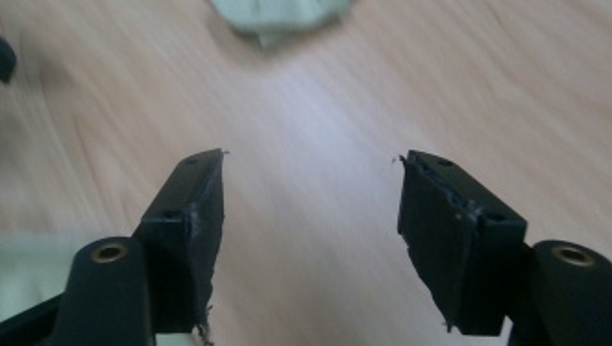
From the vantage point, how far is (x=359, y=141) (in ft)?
0.650

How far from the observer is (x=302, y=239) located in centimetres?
17.6

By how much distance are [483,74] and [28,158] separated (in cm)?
23.3

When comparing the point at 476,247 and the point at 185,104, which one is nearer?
the point at 476,247

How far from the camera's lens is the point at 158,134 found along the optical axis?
0.189 m

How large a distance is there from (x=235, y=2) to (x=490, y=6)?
0.149 metres

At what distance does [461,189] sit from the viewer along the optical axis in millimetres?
82

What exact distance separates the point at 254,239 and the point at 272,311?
31mm

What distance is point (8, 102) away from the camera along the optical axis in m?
0.188

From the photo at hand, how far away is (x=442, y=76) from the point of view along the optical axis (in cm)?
21.8

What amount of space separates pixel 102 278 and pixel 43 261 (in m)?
0.128

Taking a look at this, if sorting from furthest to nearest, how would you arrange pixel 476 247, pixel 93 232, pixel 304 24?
pixel 304 24, pixel 93 232, pixel 476 247

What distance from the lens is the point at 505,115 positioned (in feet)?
0.695

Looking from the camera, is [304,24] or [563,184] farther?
[304,24]

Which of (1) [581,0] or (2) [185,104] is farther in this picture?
(1) [581,0]

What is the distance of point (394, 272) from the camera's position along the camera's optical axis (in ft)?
0.573

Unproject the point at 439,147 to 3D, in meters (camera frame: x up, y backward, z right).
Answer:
(0.013, -0.201, 0.064)

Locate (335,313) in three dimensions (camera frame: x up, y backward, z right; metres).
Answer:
(-0.057, -0.166, 0.012)

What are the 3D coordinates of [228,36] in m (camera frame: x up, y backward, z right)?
(0.075, -0.216, -0.043)

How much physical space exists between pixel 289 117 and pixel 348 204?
0.052 metres

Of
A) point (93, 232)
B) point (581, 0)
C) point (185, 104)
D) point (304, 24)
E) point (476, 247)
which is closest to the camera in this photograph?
point (476, 247)

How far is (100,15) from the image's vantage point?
0.703 ft
